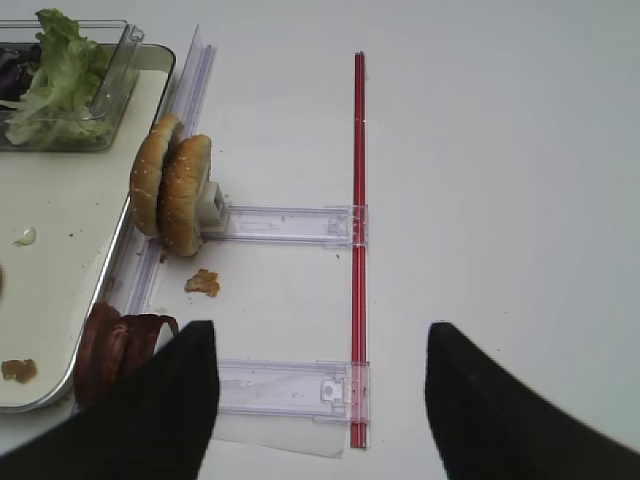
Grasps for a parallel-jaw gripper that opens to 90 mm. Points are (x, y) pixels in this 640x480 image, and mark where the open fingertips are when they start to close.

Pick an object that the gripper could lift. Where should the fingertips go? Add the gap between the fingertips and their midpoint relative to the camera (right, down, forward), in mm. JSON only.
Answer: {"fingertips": [[122, 175], [227, 179]], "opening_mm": 75, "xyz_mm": [-106, -34, 351]}

